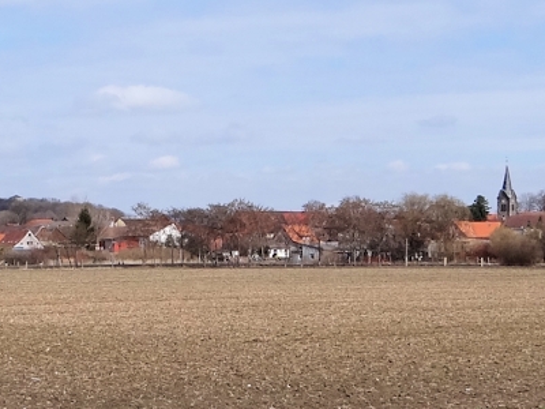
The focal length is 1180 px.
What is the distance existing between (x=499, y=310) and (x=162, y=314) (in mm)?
9386

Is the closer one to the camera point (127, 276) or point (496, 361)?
point (496, 361)

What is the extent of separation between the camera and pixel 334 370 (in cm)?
1891

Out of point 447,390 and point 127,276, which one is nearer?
point 447,390

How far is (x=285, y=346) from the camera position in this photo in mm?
22618

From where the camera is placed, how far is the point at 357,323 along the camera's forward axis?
28186mm

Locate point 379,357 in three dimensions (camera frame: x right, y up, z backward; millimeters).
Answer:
(1825, -2644, -20711)

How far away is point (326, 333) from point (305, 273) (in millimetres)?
47468

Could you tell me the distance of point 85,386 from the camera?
1689 cm

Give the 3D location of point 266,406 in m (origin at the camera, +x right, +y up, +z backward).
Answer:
(-0.08, -2.61, -15.34)

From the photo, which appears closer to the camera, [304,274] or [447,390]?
[447,390]

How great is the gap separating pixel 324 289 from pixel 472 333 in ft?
72.4

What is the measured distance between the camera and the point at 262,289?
47899mm

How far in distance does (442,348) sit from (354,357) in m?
2.52

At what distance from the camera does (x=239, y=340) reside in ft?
79.1

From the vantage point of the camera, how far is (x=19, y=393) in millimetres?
16186

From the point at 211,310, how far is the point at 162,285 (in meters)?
19.0

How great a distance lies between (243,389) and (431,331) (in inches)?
392

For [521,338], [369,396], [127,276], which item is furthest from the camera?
[127,276]

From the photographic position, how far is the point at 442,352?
2178 cm

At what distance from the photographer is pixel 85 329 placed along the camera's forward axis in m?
26.8

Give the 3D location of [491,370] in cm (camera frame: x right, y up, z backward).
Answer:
(342, -261, -1915)

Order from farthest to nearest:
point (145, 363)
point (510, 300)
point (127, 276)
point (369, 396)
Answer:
point (127, 276) > point (510, 300) > point (145, 363) > point (369, 396)
